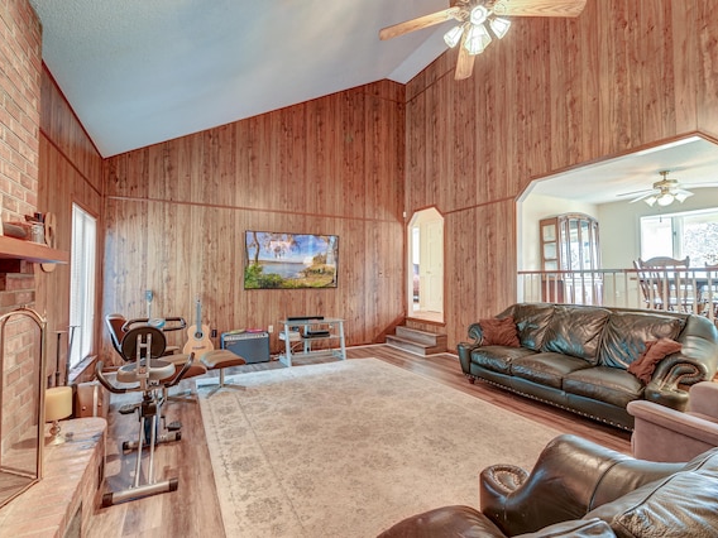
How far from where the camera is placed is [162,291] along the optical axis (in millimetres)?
4884

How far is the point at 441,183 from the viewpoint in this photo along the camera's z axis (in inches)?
246

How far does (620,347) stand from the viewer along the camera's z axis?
11.1 ft

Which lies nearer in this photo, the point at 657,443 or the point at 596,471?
the point at 596,471

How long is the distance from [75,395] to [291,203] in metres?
4.16

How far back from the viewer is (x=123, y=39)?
2300 millimetres

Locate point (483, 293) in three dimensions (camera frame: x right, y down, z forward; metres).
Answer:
(1.95, 0.39, 5.50)

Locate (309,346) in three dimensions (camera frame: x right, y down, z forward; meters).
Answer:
(-0.83, 1.27, 5.68)

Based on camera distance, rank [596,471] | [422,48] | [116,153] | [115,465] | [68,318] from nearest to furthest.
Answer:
[596,471], [115,465], [68,318], [116,153], [422,48]

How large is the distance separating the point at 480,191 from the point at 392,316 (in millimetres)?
2849

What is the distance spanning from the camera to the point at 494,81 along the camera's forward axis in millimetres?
5346

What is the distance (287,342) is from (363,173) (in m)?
3.49

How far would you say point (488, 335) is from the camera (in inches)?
171

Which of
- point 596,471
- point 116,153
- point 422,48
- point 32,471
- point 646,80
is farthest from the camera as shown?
point 422,48

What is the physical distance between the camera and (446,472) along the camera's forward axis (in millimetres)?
2291

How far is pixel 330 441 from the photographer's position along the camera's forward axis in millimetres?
2711

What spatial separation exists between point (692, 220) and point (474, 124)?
5.15 metres

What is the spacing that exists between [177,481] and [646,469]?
2.38m

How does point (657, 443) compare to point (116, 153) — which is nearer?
point (657, 443)

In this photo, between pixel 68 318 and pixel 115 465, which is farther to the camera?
pixel 68 318

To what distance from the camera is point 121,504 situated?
6.45 ft

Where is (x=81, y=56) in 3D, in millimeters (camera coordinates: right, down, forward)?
(-1908, -1462, 2350)

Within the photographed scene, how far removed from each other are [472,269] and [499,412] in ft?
9.19
